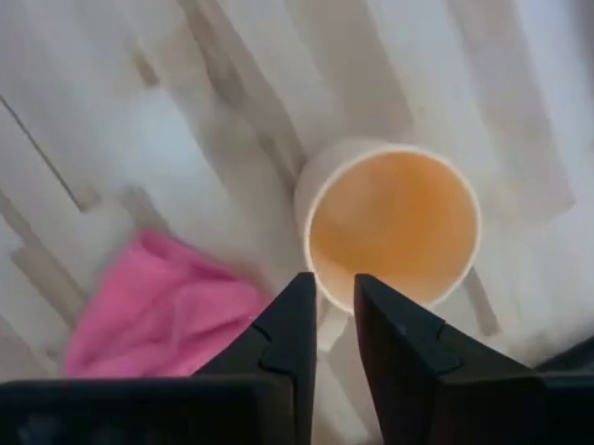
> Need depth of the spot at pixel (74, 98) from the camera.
around 24.5 cm
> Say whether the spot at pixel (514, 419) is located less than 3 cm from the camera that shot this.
no
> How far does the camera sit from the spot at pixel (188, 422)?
around 3.6 cm
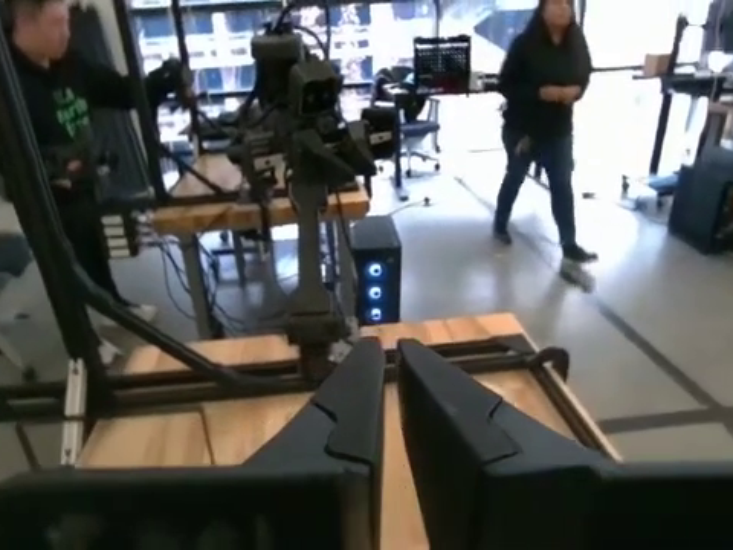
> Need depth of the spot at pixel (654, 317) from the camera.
around 263.4 cm
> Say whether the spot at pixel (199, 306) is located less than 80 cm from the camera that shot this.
no
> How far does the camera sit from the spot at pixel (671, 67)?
around 369.8 cm
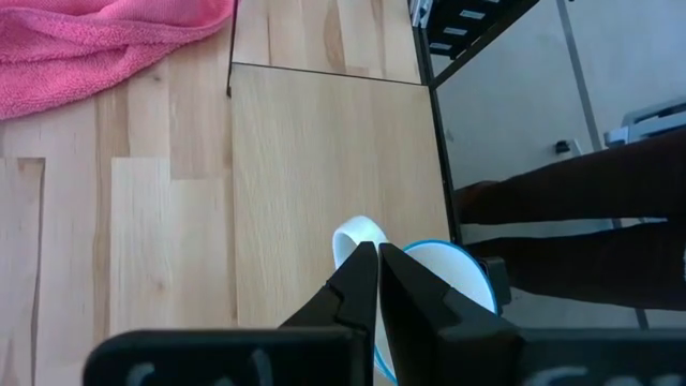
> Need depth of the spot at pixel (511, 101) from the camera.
around 158.9 cm
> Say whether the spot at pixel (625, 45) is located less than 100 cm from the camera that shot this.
no
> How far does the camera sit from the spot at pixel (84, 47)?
around 27.5 cm
